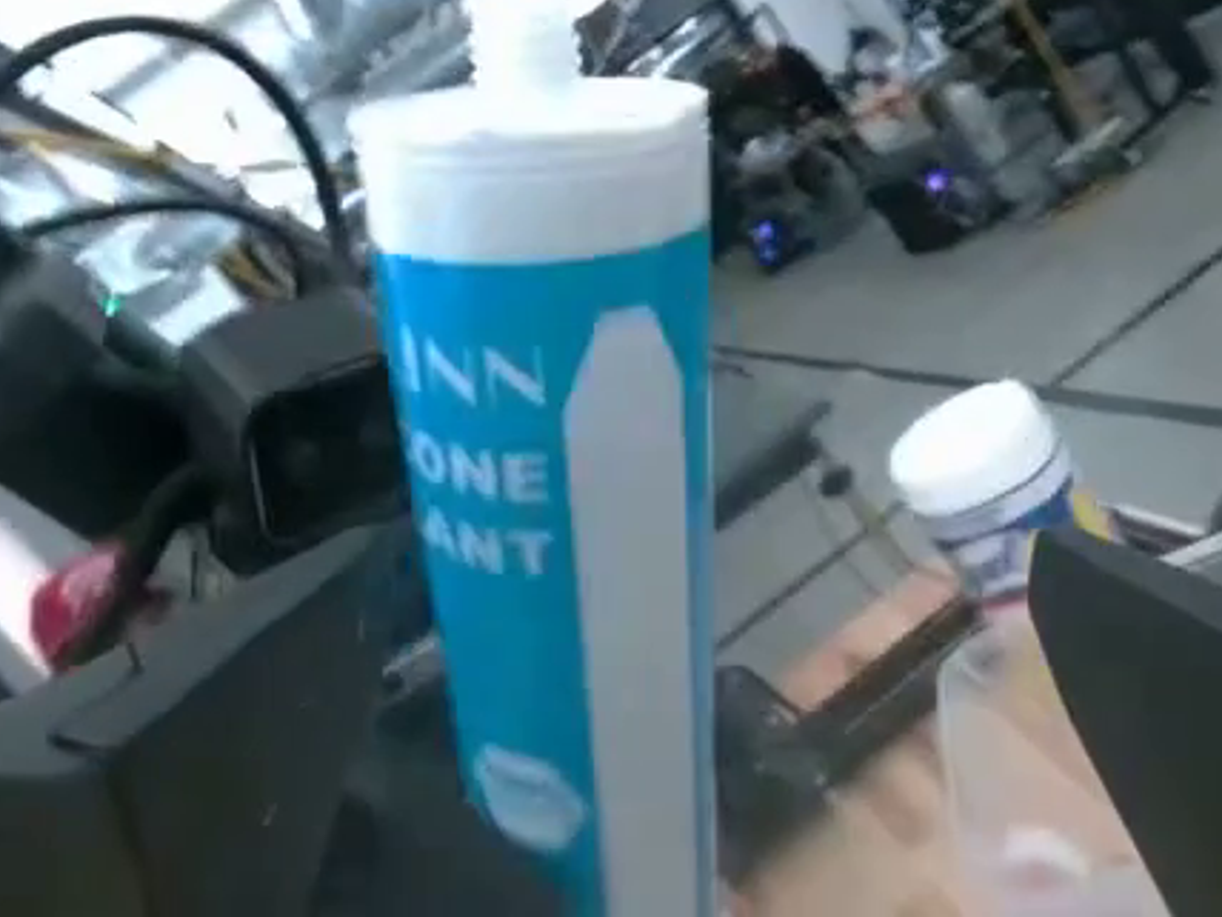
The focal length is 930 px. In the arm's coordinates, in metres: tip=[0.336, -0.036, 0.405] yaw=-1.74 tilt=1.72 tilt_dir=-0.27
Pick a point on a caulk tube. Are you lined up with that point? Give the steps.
Caulk tube: pixel (535, 172)
Going straight down, the gripper lands at: (720, 564)
Offset right in the image ≈ 0.008 m (as if seen from straight overhead; perspective puts the point's pixel left of the landing spot)
Offset up in the image ≈ 0.001 m
Image right, in the arm's axes = (cos(yaw), sin(yaw)) = (cos(-1.74), sin(-1.74)) = (-0.168, -0.986)
Image up, in the arm's axes = (-sin(yaw), cos(yaw)) = (0.986, -0.168)
Move = offset right × image right + offset up × image up = 0.008 × (-0.168, -0.986) + 0.001 × (0.986, -0.168) = (0.000, -0.008) m
New position = tip + move = (0.336, -0.036) + (0.000, -0.008) = (0.336, -0.044) m
Distance to move = √(0.000² + (-0.008)²) = 0.008 m
Lined up (within 0.02 m)? 0.008 < 0.02, so yes
